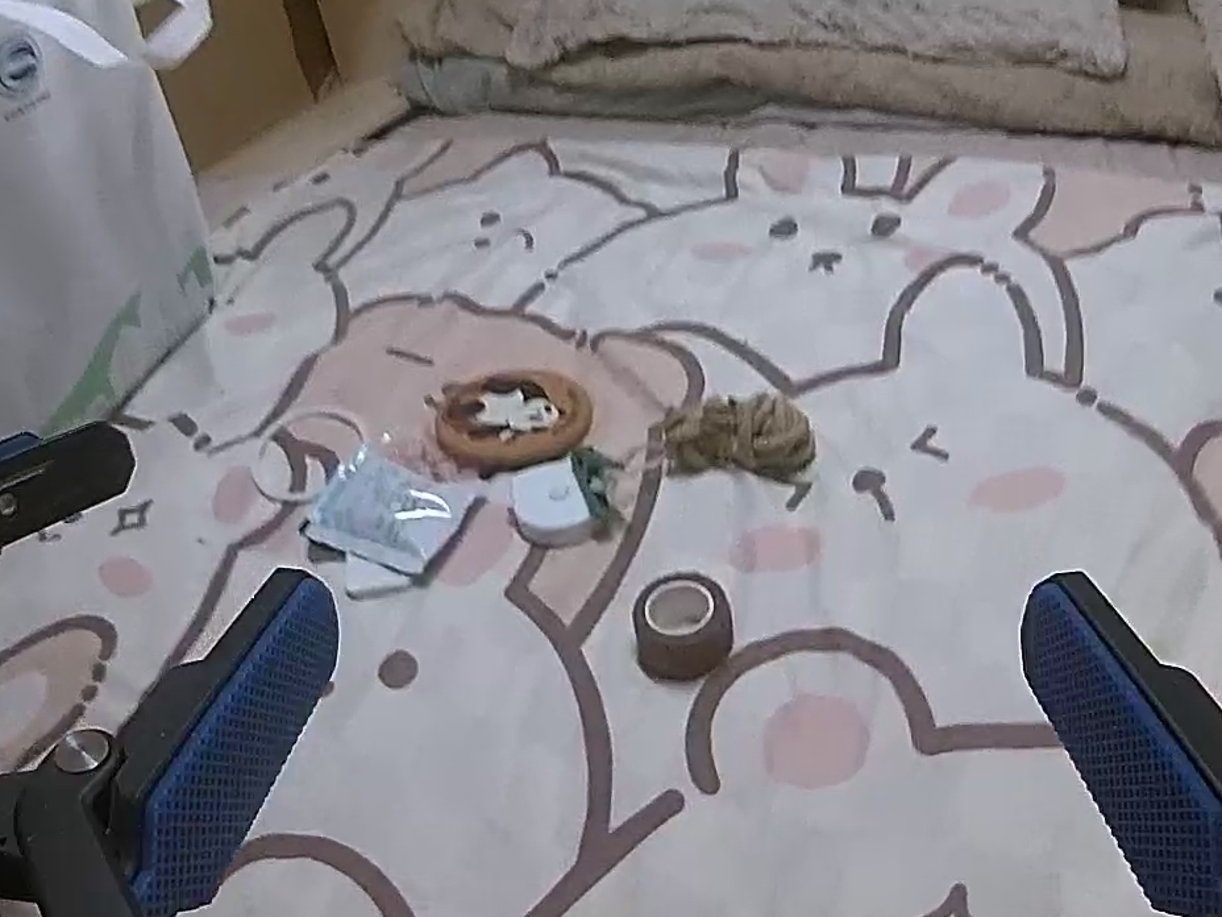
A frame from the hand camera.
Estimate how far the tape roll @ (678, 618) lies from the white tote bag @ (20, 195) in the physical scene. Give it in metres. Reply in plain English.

Approximately 0.487 m.

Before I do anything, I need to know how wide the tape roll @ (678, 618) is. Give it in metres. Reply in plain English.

Roughly 0.041 m.

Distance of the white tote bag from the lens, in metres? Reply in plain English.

It's about 0.396 m away.

